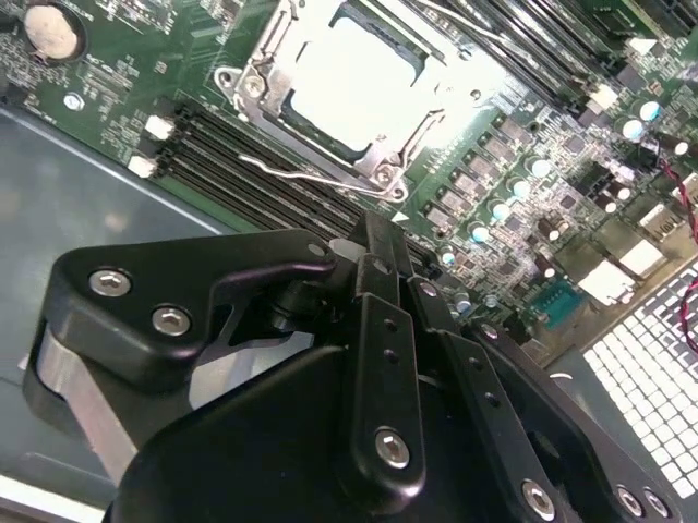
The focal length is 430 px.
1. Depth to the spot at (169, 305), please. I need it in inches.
about 2.9 in
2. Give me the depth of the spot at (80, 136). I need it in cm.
about 20.2 cm
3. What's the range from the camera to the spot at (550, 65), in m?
about 0.184 m
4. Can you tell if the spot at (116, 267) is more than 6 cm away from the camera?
yes
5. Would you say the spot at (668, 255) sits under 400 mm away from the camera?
yes
